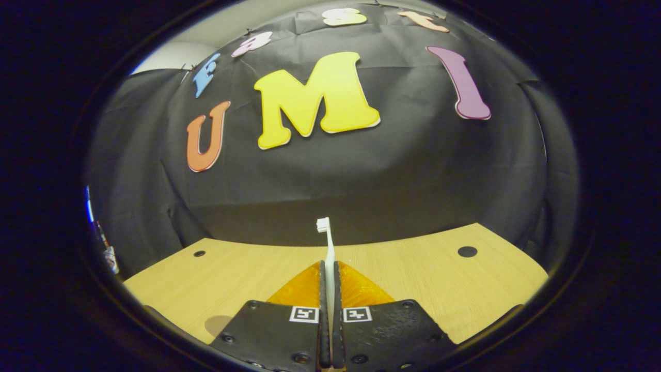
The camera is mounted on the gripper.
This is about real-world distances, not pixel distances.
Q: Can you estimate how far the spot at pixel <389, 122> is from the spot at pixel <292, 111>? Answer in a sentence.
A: They're about 0.270 metres apart.
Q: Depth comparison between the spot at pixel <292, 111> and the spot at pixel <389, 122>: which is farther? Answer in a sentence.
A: The spot at pixel <292, 111> is further away.
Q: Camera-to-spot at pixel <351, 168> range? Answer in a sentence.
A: The camera is 0.401 metres from the spot at pixel <351, 168>.
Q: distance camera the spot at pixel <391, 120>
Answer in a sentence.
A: It's roughly 0.350 metres from the lens.
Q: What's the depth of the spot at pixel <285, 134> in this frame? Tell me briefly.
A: Looks like 0.437 metres.
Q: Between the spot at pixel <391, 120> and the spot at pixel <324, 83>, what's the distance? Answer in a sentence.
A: It's about 0.223 metres.
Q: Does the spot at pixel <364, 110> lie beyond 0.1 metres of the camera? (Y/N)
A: Y
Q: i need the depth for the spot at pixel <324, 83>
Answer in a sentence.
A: It's 0.375 metres away.
